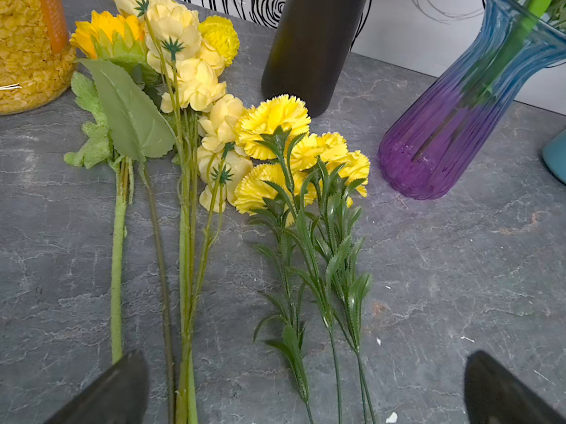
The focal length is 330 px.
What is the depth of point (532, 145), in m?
0.611
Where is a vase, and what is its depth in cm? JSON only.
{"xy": [432, 144], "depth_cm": 36.6}
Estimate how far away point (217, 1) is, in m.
0.551
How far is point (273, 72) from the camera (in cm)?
40.3
